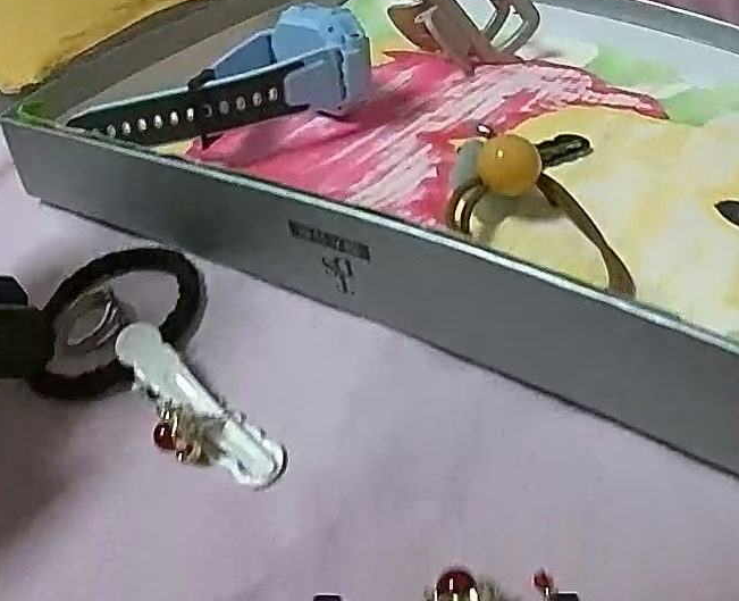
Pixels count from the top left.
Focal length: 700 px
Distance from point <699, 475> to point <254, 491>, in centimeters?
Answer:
9.7
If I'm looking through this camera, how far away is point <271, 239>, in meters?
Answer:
0.176
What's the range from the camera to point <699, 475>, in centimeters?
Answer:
13.6
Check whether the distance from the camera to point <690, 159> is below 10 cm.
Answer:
nope
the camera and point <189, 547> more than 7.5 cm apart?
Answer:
yep
